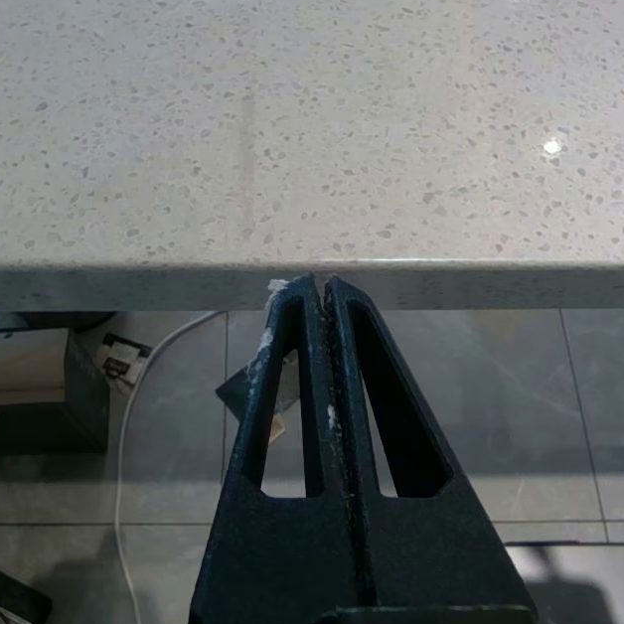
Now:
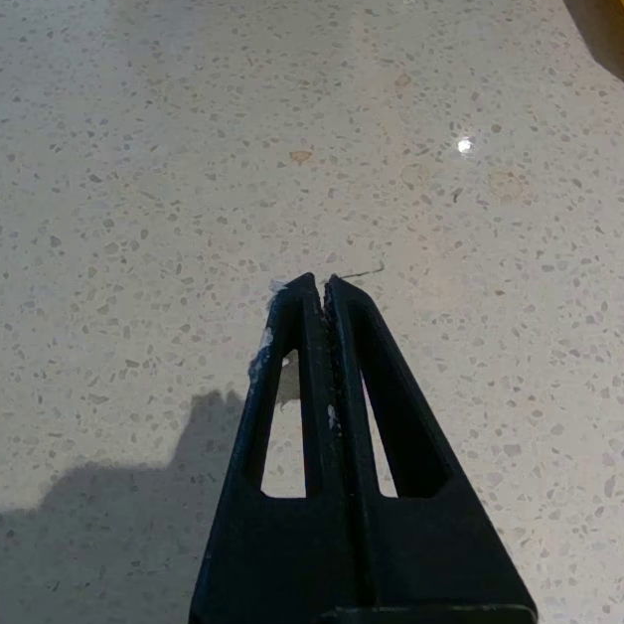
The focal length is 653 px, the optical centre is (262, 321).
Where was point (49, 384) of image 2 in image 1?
[342, 14]
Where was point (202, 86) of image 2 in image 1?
out of view
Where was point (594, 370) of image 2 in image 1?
out of view
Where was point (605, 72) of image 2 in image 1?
out of view
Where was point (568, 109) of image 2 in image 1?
out of view
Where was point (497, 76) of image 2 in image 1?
out of view
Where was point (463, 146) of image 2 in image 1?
out of view
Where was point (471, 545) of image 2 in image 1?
on the gripper
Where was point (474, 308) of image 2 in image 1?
out of view
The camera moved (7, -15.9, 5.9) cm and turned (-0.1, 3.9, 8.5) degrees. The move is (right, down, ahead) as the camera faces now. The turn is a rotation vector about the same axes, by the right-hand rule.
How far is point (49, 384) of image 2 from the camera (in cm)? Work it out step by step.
Match in image 1: (342, 14)
Lens distortion: small
Without the rotation = (342, 14) rotated by (0.1, -3.9, -8.5) degrees = (251, 9)
Parallax in y = 9 - 384 = -375 px
Pixels from centre = 9 - 321 = -312 px
Depth = (focal length * move down - pixels from centre * move ahead) / parallax = (653 * (-15.9) - (-312) * 5.9) / (-375) = (-10382.7 - (-1840.8)) / (-375) = -8541.9 / (-375) = 22.8 cm
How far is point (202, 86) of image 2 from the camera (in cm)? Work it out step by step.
Match in image 1: out of view, so can't triangulate
Depth ~ 28.5 cm
